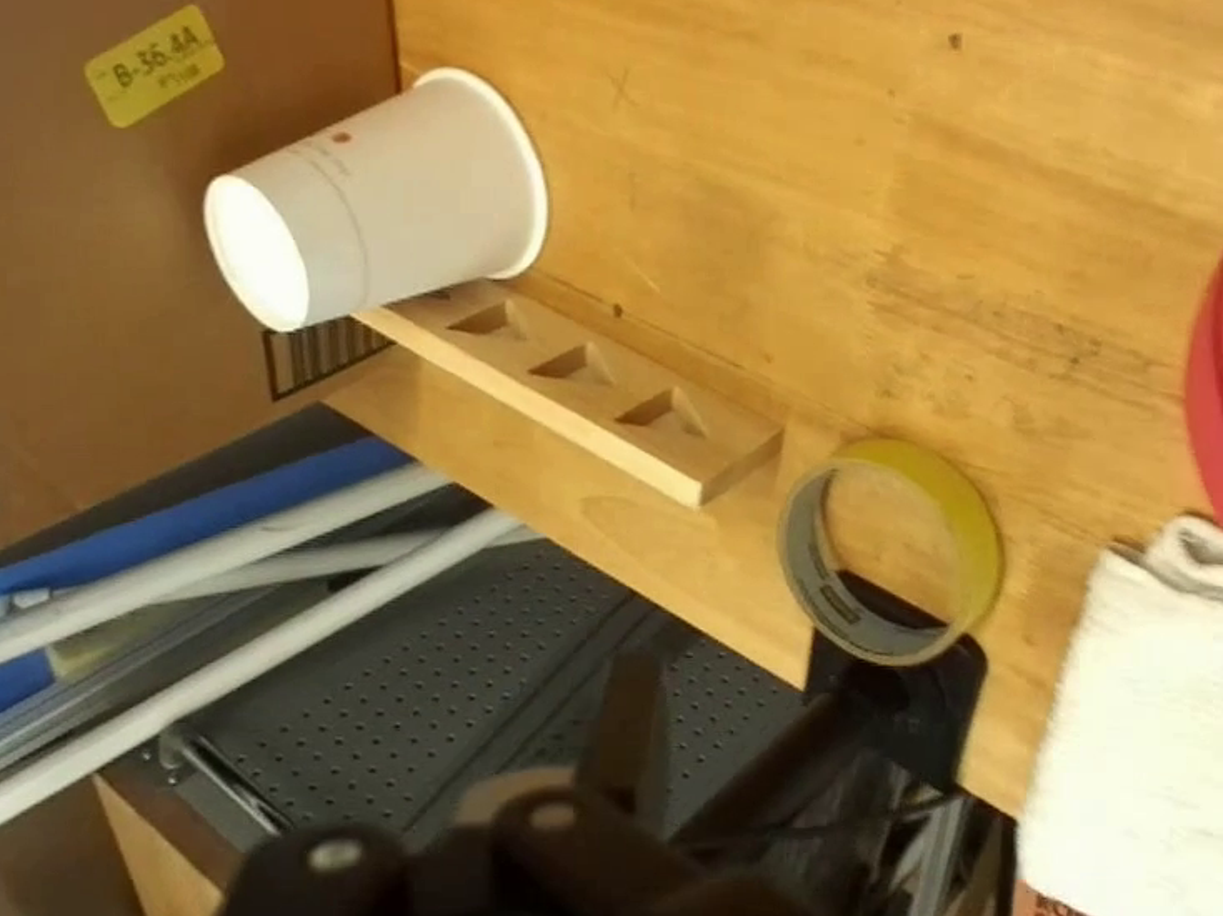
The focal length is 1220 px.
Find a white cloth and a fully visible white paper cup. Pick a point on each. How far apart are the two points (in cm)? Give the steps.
White cloth: pixel (1178, 841), depth ≈ 44.3 cm
Fully visible white paper cup: pixel (394, 209), depth ≈ 46.2 cm
Offset across the image ≈ 37.3 cm
Depth offset = 46.2 - 44.3 = 1.9 cm
Total distance = √(offset across the image² + depth offset²) = √(37.3² + 1.9²) = 37.3 cm
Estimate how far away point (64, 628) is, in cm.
98.7
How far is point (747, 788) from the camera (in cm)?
44.2
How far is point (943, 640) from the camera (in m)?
0.459
